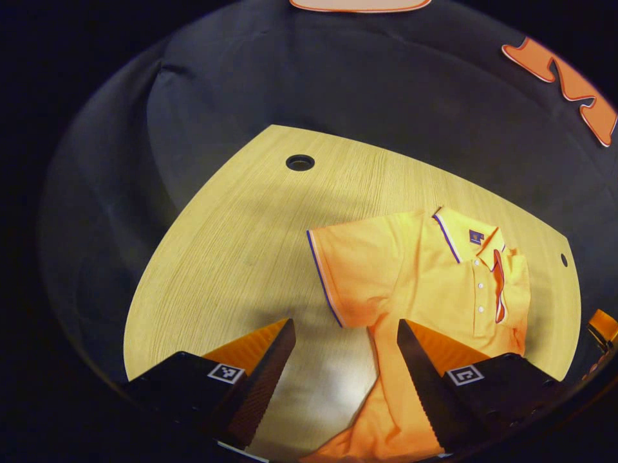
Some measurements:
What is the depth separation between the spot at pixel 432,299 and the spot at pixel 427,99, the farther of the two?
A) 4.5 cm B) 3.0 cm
A)
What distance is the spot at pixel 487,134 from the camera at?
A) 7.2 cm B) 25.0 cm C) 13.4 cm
B)
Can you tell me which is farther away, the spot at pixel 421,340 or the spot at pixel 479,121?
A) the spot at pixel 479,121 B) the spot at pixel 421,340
A)
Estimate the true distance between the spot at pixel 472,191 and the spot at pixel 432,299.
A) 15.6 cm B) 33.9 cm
B)
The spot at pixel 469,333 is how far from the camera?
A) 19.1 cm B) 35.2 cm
A)
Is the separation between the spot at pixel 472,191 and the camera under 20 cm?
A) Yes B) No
B)
